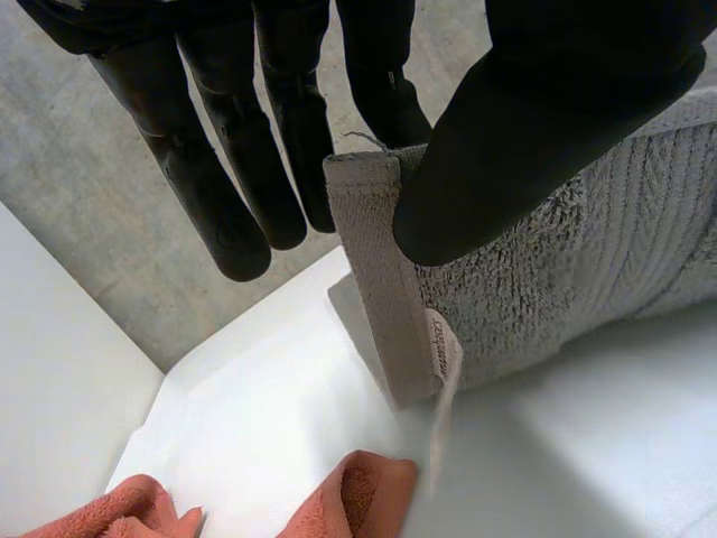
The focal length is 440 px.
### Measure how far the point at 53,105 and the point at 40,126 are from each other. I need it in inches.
roughly 1.1in

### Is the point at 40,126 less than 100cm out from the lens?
yes

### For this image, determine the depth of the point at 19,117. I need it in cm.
Around 51.2cm.

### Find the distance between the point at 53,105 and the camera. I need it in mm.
Depth: 514mm.

